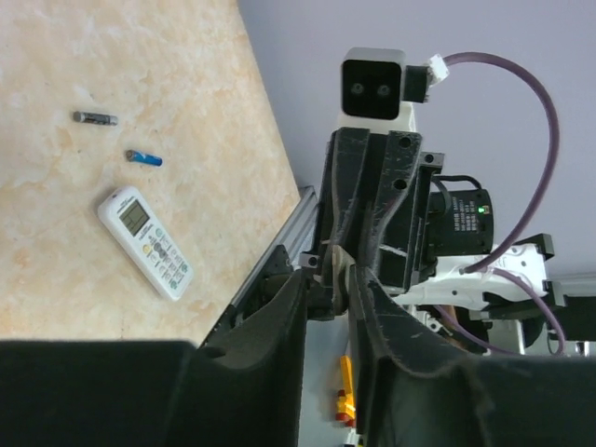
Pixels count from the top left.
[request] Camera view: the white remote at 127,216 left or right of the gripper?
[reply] left
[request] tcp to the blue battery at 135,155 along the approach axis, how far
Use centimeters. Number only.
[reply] 24.6
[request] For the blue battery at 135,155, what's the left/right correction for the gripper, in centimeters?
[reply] 20.9 left
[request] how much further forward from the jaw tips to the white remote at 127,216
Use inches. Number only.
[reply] 6.9
